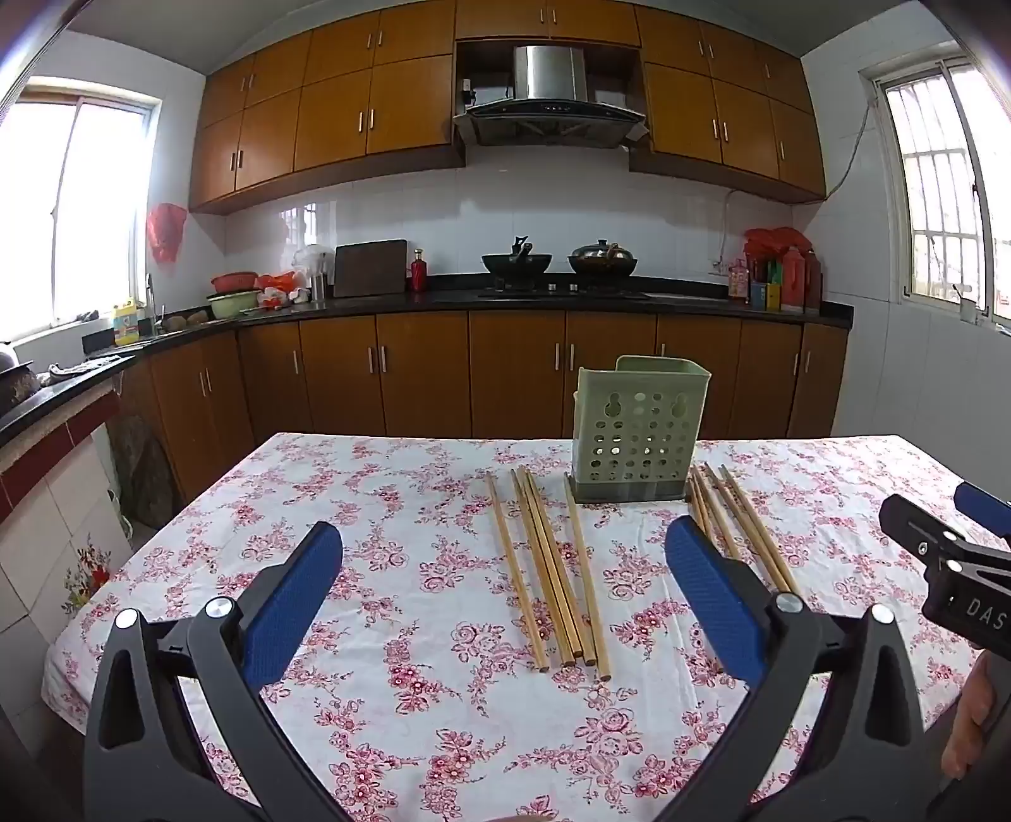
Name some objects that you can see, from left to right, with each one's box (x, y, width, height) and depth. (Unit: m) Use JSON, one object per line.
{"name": "red plastic bag", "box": [256, 271, 39, 22], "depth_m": 1.867}
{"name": "dark cutting board", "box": [333, 240, 75, 57], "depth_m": 1.878}
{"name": "red bottle", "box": [410, 248, 17, 44], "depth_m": 1.864}
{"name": "stainless steel range hood", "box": [454, 46, 193, 102], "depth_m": 1.256}
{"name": "black wok", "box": [482, 237, 70, 41], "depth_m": 1.531}
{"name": "black gas stove", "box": [485, 272, 164, 28], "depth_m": 1.707}
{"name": "wooden chopstick", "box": [510, 470, 64, 196], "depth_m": 0.212}
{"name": "wooden chopstick", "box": [521, 467, 62, 191], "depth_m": 0.244}
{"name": "wooden chopstick", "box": [564, 474, 48, 208], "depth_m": 0.224}
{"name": "black wok", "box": [568, 256, 70, 21], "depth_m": 1.556}
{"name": "green plastic utensil holder", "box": [572, 356, 139, 147], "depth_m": 0.360}
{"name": "red plastic bag", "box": [744, 226, 69, 33], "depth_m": 1.652}

